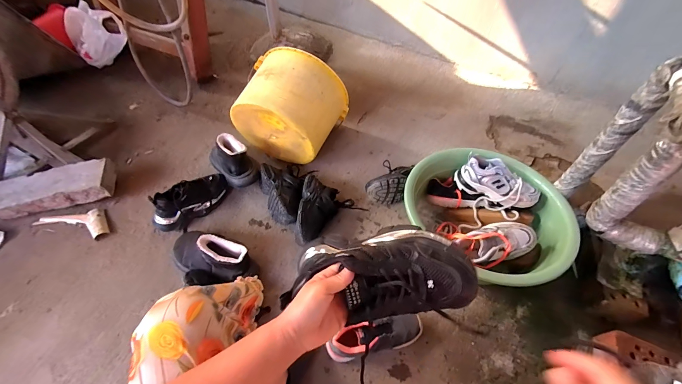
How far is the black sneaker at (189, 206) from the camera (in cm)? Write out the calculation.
Edges: (152, 221), (228, 184)
Real span across the view ~ 27.3 cm
Apparent span = sqrt((228 - 152)**2 + (221 - 184)**2) = 85 px
Focal length ~ 300 px
Depth = focal length * real span / apparent span = 300 * 27.3 / 85 = 96.4 cm
